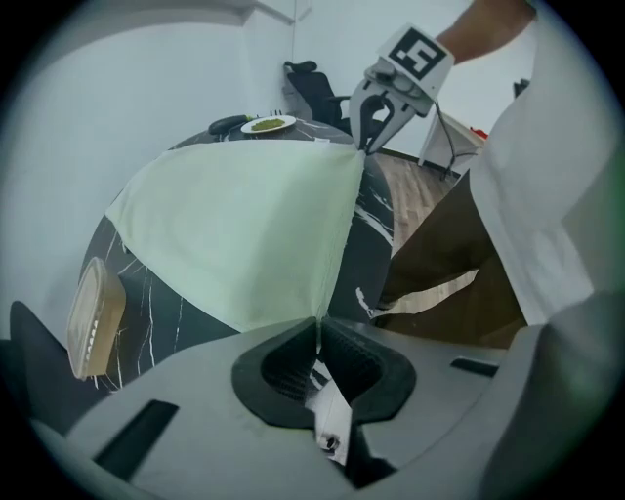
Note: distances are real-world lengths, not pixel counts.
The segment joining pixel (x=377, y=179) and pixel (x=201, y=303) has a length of 281 mm.
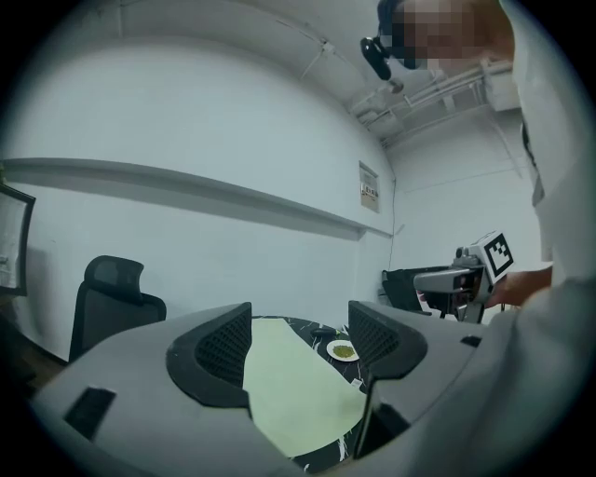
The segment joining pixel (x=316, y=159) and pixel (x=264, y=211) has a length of 587 mm.
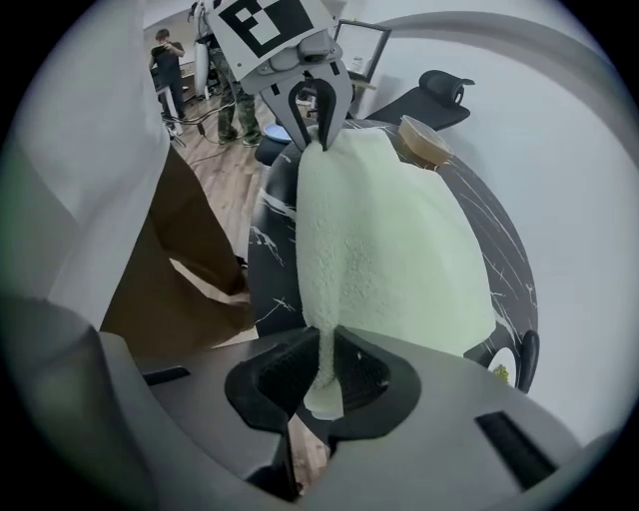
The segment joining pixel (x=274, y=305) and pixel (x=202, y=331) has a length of 257 mm.
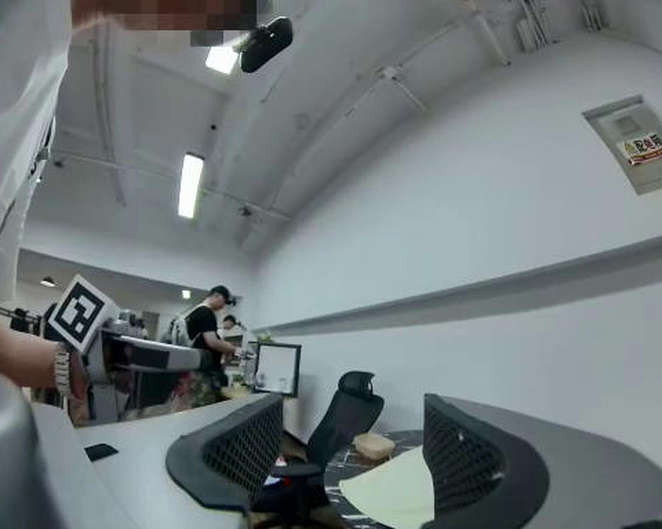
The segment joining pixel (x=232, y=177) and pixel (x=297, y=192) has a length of 968 mm.
